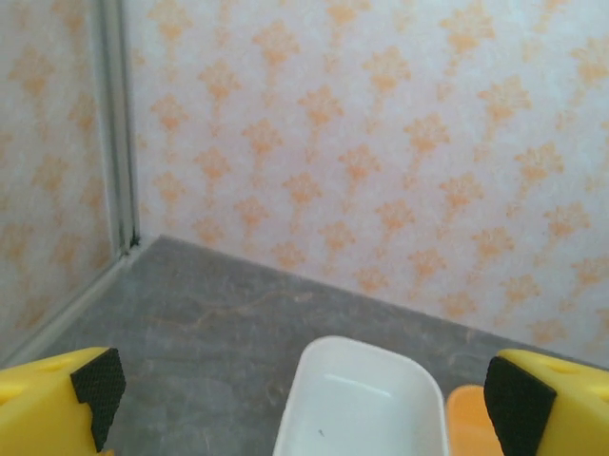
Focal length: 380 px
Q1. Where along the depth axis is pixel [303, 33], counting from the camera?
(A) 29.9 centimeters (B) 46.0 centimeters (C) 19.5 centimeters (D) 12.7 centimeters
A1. (B) 46.0 centimeters

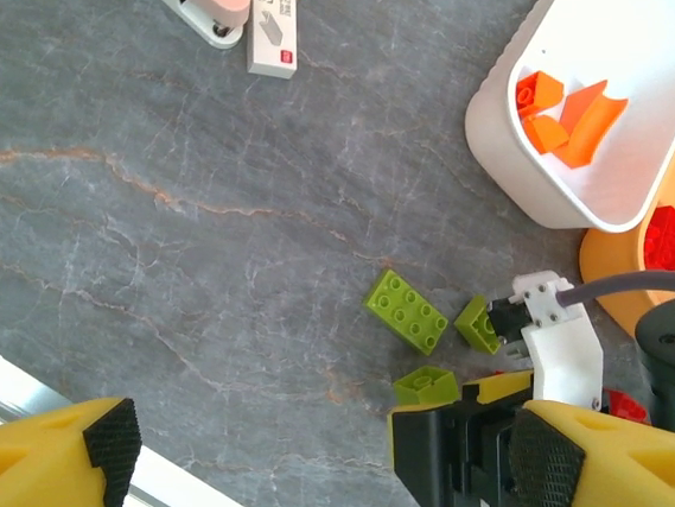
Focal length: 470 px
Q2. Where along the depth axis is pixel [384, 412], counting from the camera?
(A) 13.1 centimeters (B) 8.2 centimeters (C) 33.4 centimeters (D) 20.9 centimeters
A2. (C) 33.4 centimeters

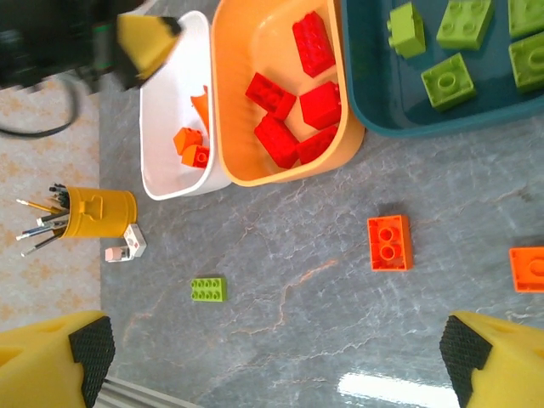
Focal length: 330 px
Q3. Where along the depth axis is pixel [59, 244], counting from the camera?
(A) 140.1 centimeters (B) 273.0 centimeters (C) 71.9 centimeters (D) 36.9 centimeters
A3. (C) 71.9 centimeters

